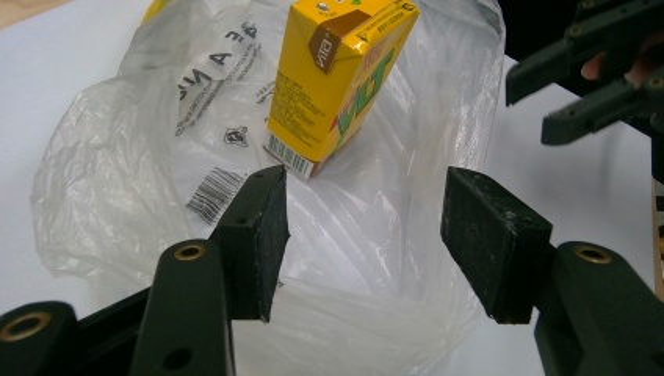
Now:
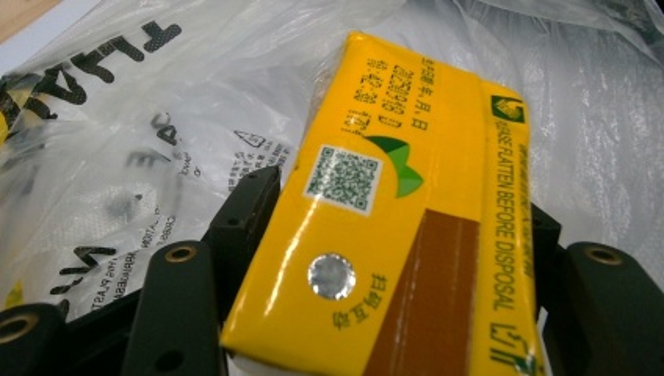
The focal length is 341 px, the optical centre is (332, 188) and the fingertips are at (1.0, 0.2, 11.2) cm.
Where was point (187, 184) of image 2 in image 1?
[258, 56]
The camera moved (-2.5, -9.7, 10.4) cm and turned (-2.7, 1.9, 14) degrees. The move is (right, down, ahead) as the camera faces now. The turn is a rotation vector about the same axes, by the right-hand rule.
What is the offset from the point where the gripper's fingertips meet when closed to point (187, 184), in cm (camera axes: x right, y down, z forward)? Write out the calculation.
Match in image 1: (258, 56)
Lens distortion: small
Corrected for the turn = (258, 56) rotated by (2.7, -1.9, -14) degrees = (212, 60)
Disparity in y = 60 − 184 = -124 px
Pixels from centre = 60 − 188 = -128 px
Depth = (focal length × move down − pixels from centre × move ahead) ÷ disparity = (341 × (-9.7) − (-128) × 10.4) ÷ (-124) = (-3307.7 − (-1331.2)) ÷ (-124) = -1976.5 ÷ (-124) = 15.9 cm
Right of the camera = (x − centre x) × depth ÷ focal length = (187 − 332) × 15.9 ÷ 341 = -6.8 cm
Down from the camera = (y − centre y) × depth ÷ focal length = (184 − 188) × 15.9 ÷ 341 = -0.2 cm
From the fingertips = (right, down, depth) − fingertips = (-6.8, -0.2, 15.9) − (1.0, 0.2, 11.2) = (-7.8, -0.4, 4.7) cm
Is that point where the fingertips would close? no
